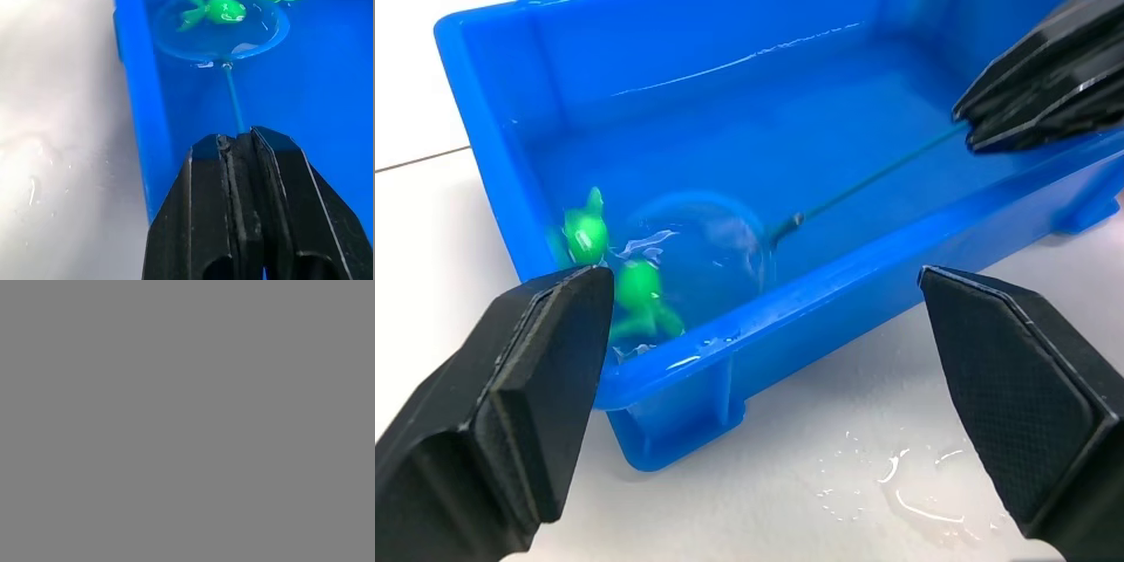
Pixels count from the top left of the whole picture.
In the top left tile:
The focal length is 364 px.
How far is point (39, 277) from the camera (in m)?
0.169
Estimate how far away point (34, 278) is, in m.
0.169
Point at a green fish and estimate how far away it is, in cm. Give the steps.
Location: (214, 9)
Edges: (194, 5), (246, 11)
Span in pixels = √((246 − 194)² + (11 − 5)²) = 52 px
Actual span ≈ 3.0 cm
Depth = focal length × actual span / span in pixels = 364 × 3.0 / 52 = 21.0 cm
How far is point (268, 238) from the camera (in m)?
0.063
